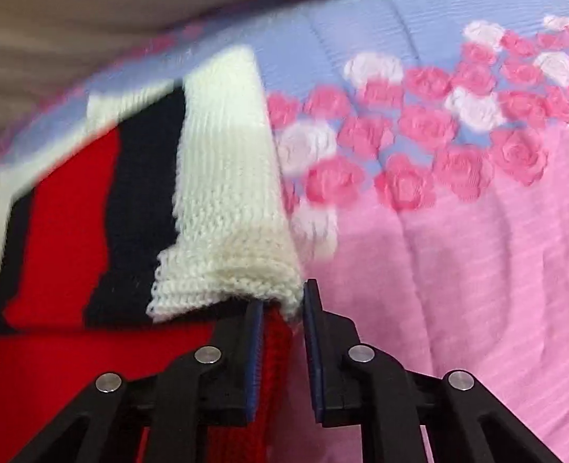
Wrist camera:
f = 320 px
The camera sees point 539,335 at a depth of 10.0 centimeters.
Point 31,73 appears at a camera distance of 31.9 centimeters.
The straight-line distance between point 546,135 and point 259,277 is 18.1 centimeters.
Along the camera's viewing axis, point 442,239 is 13.5 centimeters out.
